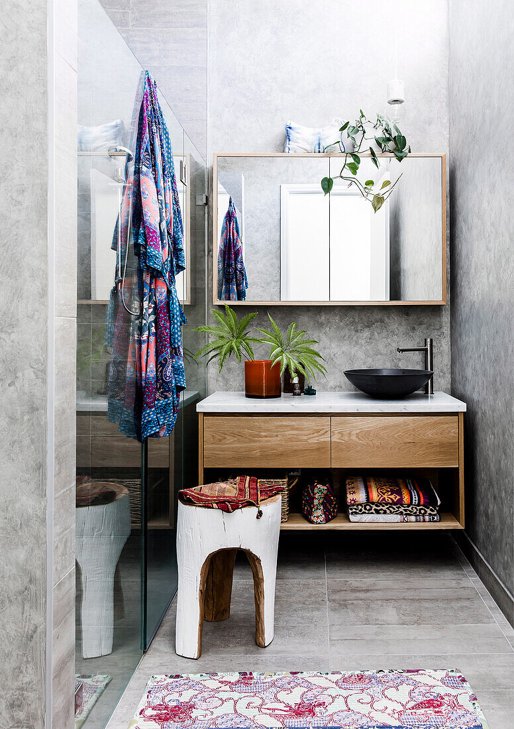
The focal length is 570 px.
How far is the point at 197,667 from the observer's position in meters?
1.78

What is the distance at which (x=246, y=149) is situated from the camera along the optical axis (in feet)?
9.84

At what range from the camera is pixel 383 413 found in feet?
8.09

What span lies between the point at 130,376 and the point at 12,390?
594 millimetres

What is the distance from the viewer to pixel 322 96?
2.97 metres

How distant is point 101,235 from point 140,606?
1133mm

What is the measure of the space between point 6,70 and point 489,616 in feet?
7.28

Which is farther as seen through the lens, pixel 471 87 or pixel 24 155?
pixel 471 87

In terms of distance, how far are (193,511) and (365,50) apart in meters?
2.52

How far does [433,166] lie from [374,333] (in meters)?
0.88

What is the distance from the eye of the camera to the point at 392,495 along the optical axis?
2.56m

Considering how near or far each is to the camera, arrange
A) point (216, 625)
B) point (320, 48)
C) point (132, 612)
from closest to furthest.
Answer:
point (132, 612) → point (216, 625) → point (320, 48)

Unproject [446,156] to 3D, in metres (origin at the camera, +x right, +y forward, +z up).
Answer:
(0.96, 2.87, 1.05)

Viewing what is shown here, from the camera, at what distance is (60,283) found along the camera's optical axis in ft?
3.55

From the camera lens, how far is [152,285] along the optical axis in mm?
1729

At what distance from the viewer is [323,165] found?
2.85 metres

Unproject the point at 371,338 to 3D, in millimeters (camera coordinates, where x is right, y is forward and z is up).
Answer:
(610, 3000, 135)

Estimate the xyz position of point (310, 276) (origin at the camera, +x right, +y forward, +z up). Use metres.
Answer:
(0.27, 2.88, 0.45)

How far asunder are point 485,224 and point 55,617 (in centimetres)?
213

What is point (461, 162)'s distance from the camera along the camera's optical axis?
2709 mm

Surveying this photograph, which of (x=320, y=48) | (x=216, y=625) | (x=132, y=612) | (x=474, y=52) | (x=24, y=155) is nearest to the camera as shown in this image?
(x=24, y=155)

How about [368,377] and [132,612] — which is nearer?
[132,612]

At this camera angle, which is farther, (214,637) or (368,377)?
(368,377)
